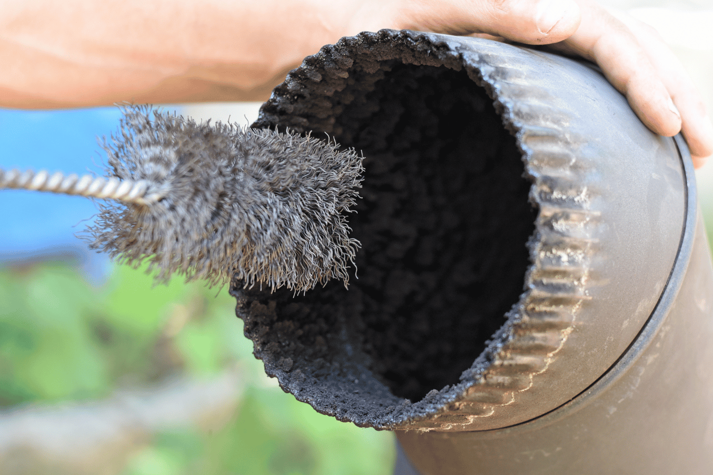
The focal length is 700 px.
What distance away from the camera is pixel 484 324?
0.92 m

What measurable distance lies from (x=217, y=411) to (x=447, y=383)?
5.68ft

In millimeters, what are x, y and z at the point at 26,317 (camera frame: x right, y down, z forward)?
(-936, 228, 1959)

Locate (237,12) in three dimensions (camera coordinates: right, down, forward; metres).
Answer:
(-0.16, -0.30, 0.95)

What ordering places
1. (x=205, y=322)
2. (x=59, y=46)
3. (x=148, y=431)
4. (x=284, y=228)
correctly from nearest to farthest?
1. (x=284, y=228)
2. (x=59, y=46)
3. (x=205, y=322)
4. (x=148, y=431)

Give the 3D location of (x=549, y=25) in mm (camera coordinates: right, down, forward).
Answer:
(193, -211, 717)

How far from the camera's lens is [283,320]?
2.40 feet

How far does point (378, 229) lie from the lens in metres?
0.88

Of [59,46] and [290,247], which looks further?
[59,46]

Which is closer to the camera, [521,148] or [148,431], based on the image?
[521,148]

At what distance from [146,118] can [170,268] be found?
0.13m

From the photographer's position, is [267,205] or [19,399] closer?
[267,205]

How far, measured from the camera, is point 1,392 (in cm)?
245

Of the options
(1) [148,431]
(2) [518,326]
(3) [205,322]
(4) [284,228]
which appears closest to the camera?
(2) [518,326]

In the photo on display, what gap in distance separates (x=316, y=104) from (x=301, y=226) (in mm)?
139

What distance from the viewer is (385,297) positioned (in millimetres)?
886

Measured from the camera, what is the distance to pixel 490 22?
29.6 inches

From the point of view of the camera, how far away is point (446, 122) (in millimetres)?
881

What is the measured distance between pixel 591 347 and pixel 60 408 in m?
2.19

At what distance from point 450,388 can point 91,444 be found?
206 cm

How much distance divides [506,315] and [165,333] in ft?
5.11

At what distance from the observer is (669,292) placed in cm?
67

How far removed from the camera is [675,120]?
2.30 feet
